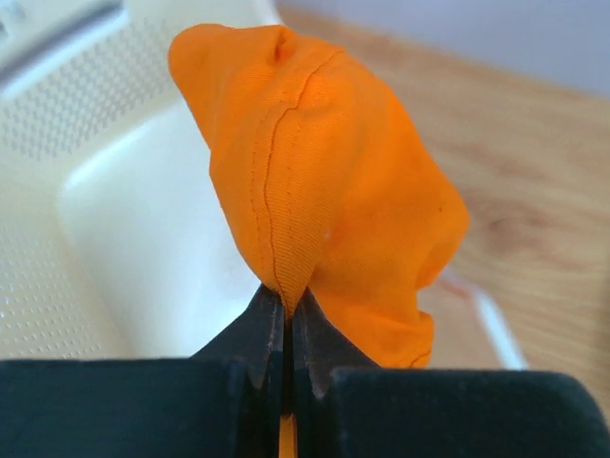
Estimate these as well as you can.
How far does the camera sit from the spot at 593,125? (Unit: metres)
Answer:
That's 0.433 metres.
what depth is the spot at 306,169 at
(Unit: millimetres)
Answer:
I'd say 123 millimetres.
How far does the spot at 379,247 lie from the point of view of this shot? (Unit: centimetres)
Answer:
14.6 centimetres or so.
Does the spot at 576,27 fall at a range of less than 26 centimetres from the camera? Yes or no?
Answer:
No
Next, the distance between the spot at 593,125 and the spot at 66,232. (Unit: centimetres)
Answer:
About 52.6 centimetres, straight-line.
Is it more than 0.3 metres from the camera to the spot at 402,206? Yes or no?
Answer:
No
